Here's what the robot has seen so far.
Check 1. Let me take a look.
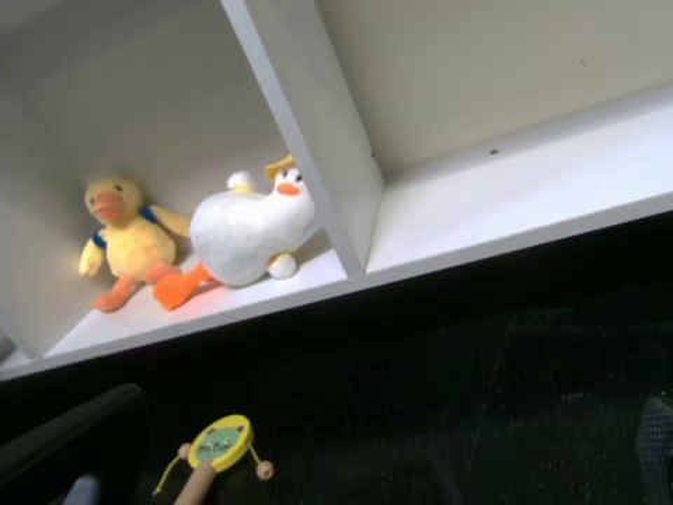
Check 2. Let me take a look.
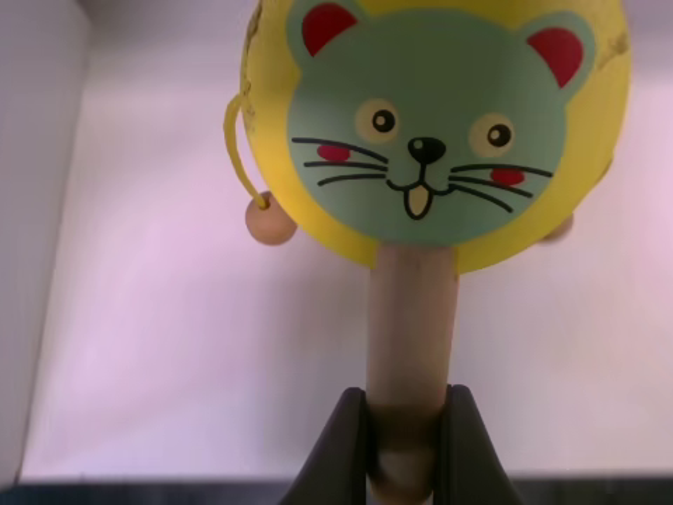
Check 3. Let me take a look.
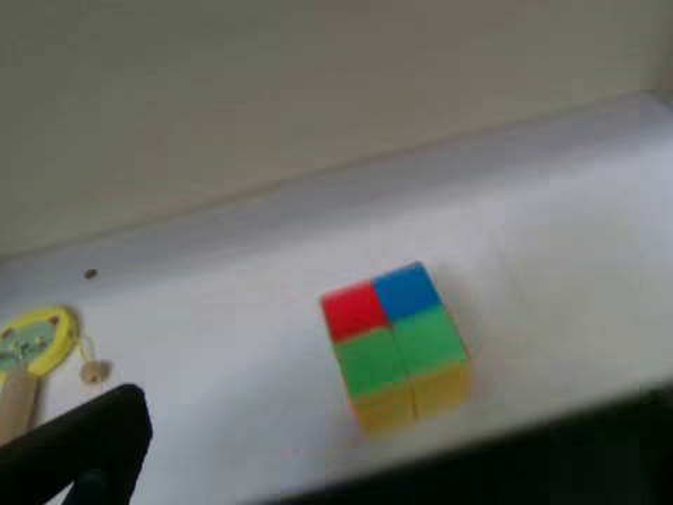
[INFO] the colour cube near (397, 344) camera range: 18.9 centimetres
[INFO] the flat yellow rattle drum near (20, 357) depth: 27.4 centimetres
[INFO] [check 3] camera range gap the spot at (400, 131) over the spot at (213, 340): 5.6 centimetres
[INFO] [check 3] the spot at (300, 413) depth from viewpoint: 23.1 centimetres
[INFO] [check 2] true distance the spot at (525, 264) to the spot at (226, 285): 10.6 centimetres
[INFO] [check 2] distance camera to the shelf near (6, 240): 15.0 centimetres
